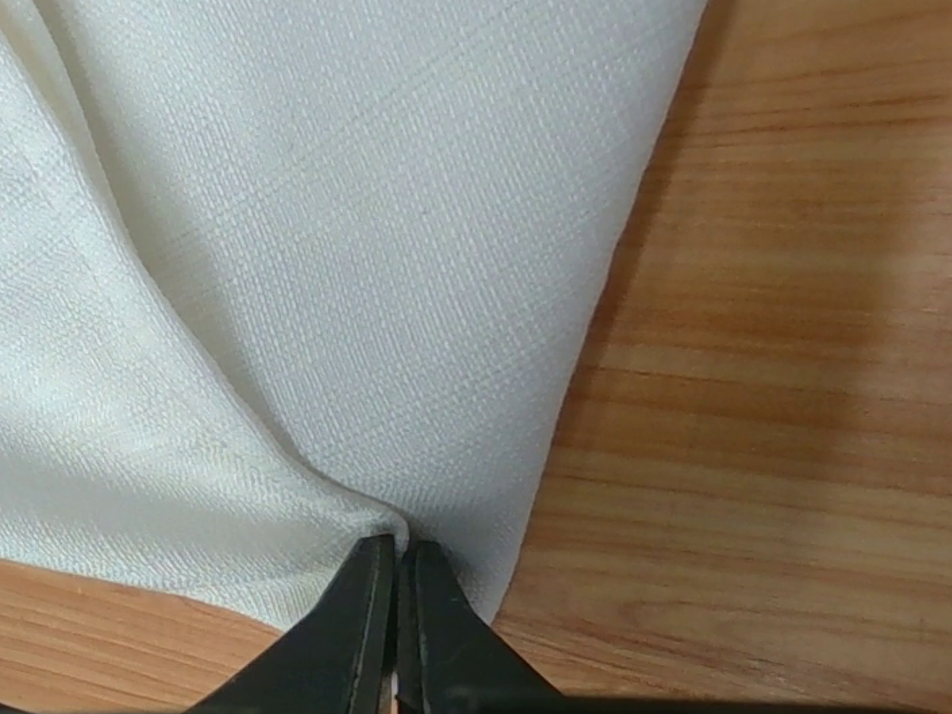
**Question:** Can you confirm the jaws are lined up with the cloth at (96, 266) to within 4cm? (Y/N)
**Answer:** N

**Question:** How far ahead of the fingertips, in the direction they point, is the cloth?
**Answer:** 3.4cm

